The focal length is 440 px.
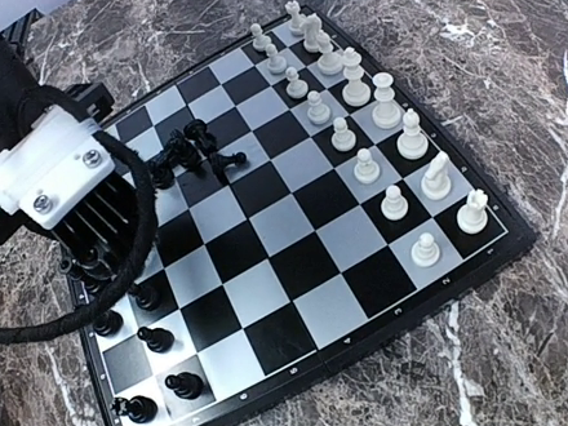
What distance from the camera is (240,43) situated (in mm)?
370

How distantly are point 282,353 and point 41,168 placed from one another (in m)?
0.157

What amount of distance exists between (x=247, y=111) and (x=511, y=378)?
0.253 metres

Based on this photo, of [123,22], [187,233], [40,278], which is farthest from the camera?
[123,22]

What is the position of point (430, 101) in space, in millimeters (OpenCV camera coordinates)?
(109, -83, 309)

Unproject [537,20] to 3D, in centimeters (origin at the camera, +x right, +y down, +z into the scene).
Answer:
(22.4, -17.0, 32.1)

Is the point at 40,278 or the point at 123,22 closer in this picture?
the point at 40,278

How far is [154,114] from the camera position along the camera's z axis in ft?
1.161

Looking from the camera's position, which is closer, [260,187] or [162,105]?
[260,187]

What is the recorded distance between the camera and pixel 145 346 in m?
0.258

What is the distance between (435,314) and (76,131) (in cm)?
20.9

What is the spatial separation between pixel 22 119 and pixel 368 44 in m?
0.277

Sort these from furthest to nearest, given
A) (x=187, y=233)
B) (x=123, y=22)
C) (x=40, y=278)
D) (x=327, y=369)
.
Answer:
(x=123, y=22) > (x=40, y=278) > (x=187, y=233) > (x=327, y=369)

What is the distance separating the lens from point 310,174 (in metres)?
0.285

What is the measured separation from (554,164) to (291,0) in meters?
0.288

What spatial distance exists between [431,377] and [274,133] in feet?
0.624

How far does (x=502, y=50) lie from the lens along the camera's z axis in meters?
0.315

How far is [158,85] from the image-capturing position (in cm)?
39.8

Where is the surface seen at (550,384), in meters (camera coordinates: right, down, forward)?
(0.150, 0.092, 0.203)

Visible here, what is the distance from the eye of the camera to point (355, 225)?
0.261 m

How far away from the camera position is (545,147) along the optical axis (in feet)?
0.880

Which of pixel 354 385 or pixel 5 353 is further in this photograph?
pixel 5 353

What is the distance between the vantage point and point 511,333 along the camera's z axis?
0.223 m
